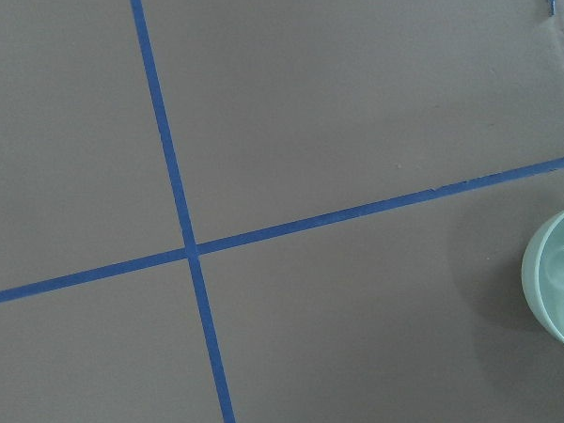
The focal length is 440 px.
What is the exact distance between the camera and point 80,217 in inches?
15.55

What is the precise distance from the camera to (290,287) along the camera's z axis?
1.319 ft

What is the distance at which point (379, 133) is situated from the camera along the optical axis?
0.42 meters

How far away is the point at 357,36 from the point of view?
0.42 meters

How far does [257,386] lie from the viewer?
1.291ft

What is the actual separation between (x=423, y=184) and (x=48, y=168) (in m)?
0.35

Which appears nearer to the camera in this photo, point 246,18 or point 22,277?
point 22,277

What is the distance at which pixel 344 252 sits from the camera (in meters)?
0.41

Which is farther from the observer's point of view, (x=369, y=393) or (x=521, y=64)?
(x=521, y=64)

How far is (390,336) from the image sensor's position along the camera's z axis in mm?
404

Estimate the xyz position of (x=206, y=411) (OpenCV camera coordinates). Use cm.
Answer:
(-6.7, 17.8, 38.9)

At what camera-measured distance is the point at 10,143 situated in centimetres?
39.6

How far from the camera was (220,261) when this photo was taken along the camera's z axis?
0.40m

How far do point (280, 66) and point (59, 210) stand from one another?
24.4 cm

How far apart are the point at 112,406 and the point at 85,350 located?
0.06 metres

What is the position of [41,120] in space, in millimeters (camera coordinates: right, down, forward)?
(-221, -84, 399)

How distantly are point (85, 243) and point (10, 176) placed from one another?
92 mm

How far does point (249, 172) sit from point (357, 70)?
0.472 feet

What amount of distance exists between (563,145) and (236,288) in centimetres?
34.6

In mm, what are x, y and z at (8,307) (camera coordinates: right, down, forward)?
(-242, 86, 385)
